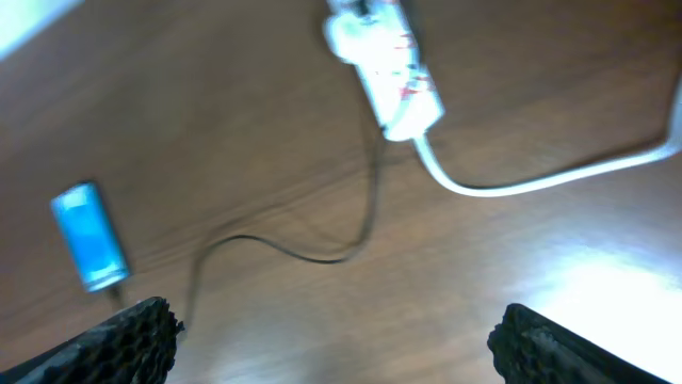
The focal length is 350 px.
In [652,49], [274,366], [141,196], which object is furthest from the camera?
[141,196]

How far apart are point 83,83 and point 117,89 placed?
0.064 meters

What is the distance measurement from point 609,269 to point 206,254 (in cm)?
49.5

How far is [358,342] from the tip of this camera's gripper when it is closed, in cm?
38.3

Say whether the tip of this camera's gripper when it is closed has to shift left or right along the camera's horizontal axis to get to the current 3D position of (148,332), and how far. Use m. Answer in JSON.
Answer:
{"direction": "left", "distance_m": 0.046}

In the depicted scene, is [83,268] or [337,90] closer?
[337,90]

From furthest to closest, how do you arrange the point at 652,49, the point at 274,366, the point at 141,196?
the point at 141,196 → the point at 274,366 → the point at 652,49

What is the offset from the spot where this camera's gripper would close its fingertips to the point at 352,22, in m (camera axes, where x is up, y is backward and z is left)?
(0.215, -0.274, -0.015)

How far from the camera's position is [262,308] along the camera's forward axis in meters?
0.469

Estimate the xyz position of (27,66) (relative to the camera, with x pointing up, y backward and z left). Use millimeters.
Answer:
(197, -544, 493)

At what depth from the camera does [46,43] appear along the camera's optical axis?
534mm

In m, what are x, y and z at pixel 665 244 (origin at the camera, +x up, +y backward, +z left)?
(-0.057, -0.364, -0.347)

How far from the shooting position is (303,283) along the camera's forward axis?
45.5 cm

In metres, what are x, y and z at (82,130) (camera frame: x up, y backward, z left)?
(0.092, -0.525, 0.392)

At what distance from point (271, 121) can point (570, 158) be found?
358 millimetres

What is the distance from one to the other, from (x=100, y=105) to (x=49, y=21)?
15.9 centimetres

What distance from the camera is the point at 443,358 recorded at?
41.9cm

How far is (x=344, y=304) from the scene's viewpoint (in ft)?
1.455

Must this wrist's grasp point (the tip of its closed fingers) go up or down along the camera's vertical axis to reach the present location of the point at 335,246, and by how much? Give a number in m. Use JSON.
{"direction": "down", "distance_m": 0.037}

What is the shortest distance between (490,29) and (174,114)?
0.425 meters

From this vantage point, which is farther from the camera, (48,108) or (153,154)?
(48,108)

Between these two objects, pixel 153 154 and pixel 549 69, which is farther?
pixel 153 154

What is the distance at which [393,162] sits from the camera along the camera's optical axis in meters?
0.423

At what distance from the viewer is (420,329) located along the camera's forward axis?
42.4 cm

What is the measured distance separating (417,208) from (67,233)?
528mm

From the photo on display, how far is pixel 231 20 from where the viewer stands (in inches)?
18.28

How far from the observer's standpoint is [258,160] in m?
0.462
